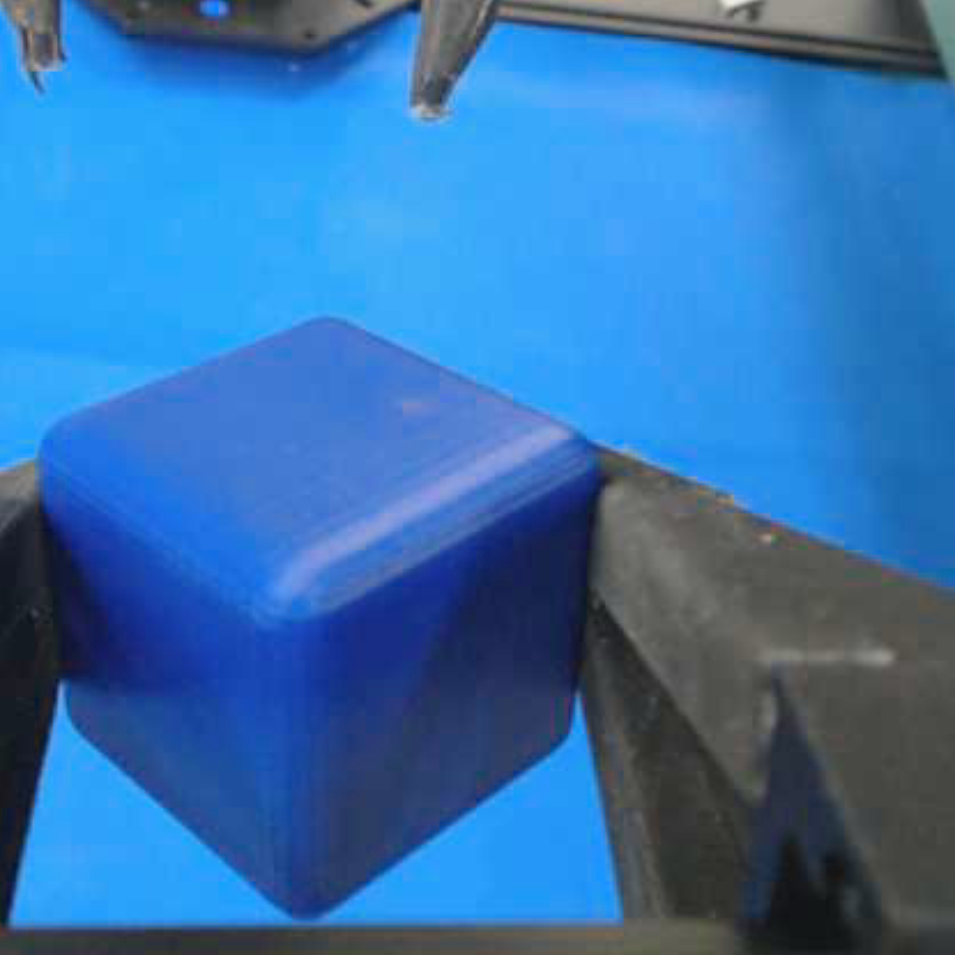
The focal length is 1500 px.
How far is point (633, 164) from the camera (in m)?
0.660
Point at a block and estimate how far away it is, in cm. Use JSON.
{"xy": [318, 587], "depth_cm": 11.8}
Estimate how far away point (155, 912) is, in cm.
42.7
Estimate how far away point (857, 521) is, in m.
0.557
